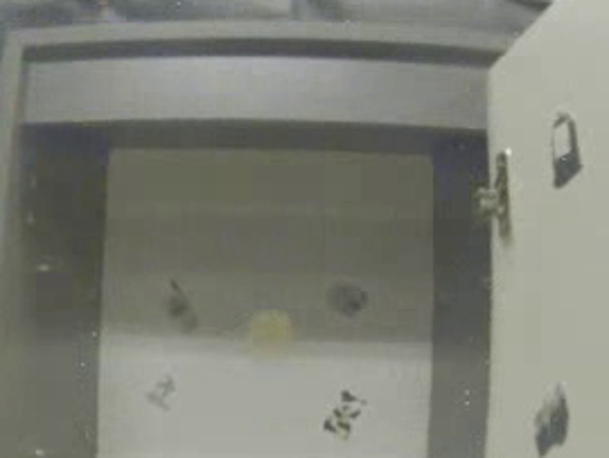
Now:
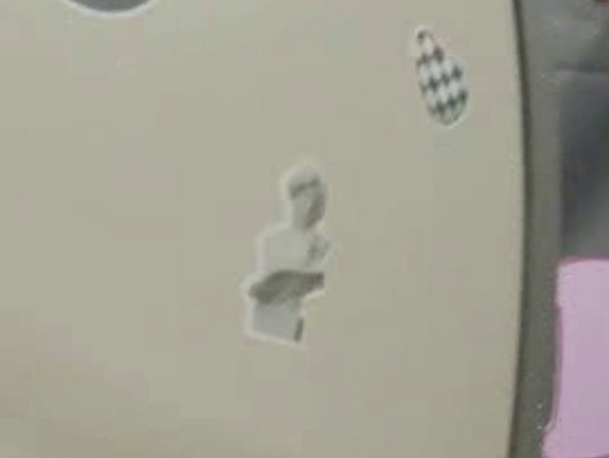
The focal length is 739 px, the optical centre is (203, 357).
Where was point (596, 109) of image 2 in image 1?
out of view
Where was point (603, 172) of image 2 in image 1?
out of view
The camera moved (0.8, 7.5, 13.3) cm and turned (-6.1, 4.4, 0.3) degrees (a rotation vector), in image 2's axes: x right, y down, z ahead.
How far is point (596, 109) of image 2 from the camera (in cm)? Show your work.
Same point in image 1: out of view, so can't triangulate
Depth by eye: about 82.0 cm
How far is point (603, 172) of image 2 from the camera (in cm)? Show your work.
Same point in image 1: out of view, so can't triangulate
Depth by eye: about 83.2 cm
